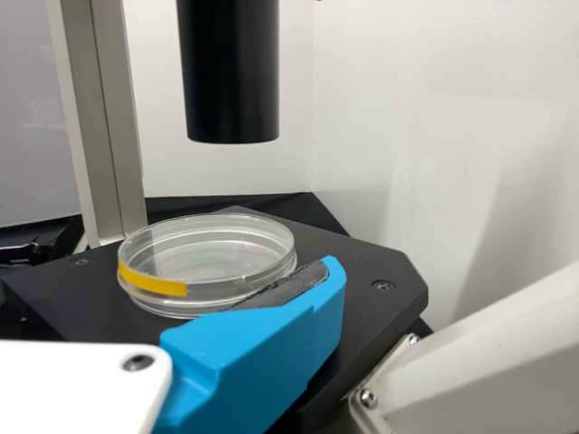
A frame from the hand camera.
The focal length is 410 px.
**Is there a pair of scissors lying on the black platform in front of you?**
No, there isn't.

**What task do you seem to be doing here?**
You seem to be placing a clear round dish on the black platform or picking it up from there.

**How far does the point at (27, 252) sit from the dish at (206, 259) (millimetres)?**
187

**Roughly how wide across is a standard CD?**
About 12 centimetres.

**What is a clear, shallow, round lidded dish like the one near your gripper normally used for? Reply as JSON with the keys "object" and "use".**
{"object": "petri dish", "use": "growing or holding samples such as cells or bacteria in a lab"}

